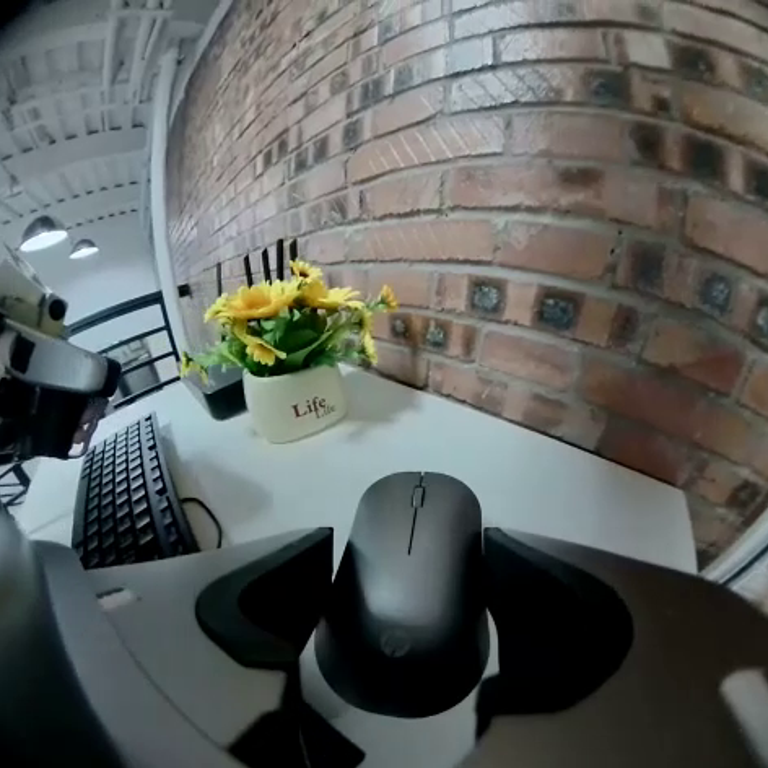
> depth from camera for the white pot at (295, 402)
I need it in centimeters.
roughly 25.0 centimeters
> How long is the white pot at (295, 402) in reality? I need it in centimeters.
roughly 11.3 centimeters
